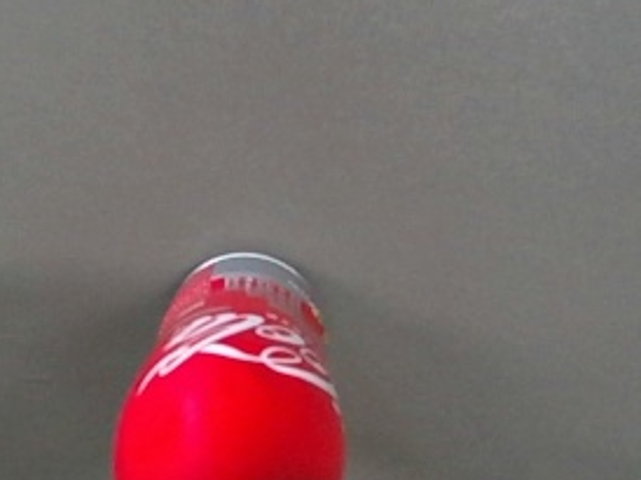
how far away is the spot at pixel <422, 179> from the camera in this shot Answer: ~300 mm
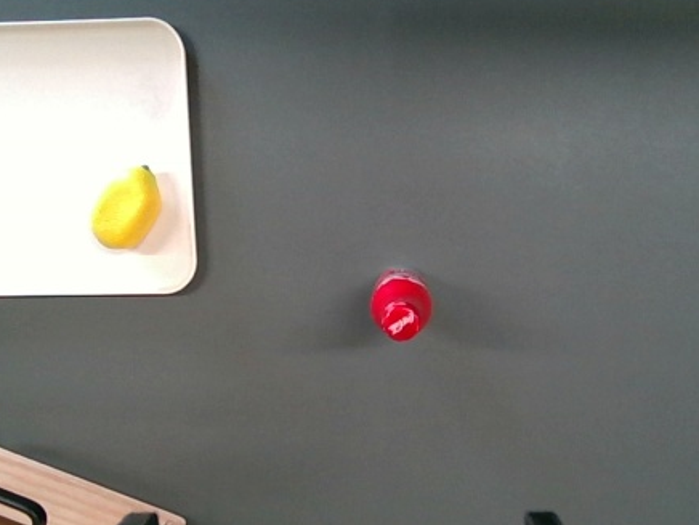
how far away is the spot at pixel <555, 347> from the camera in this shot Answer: ~612 mm
